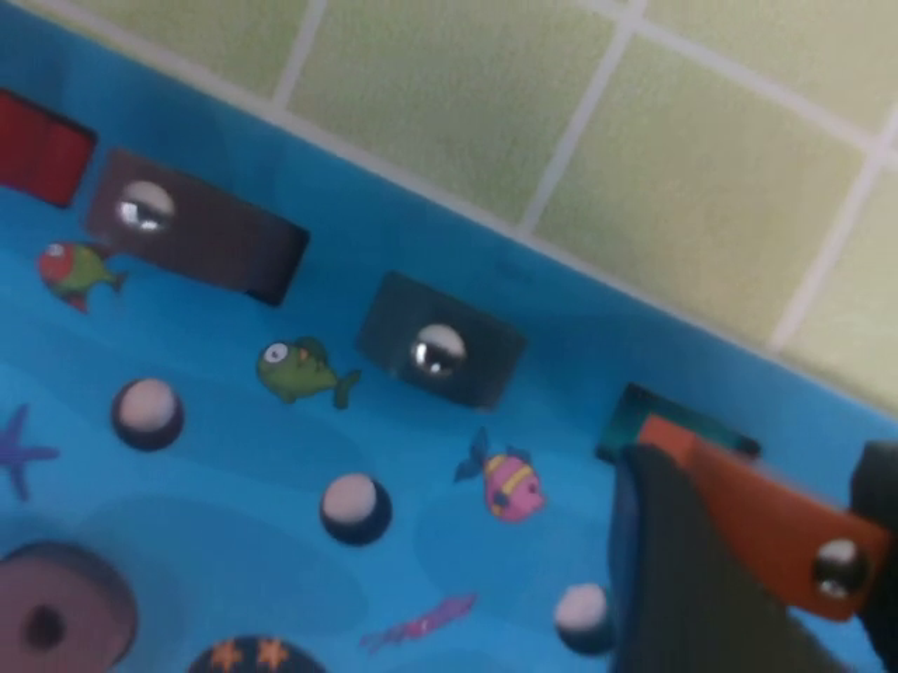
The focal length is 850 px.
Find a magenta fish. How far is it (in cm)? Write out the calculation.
Location: (453, 609)
Opposite edges: (368, 648), (477, 598)
Size in pixels = √((477 - 368)² + (648 - 598)²) = 120 px
Physical size ≈ 2.0 cm
Distance from the camera = focal length × physical size / size in pixels = 850 × 2.0 / 120 = 14.2 cm
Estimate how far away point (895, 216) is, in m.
0.16
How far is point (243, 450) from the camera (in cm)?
14.4
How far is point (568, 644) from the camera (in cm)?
14.7
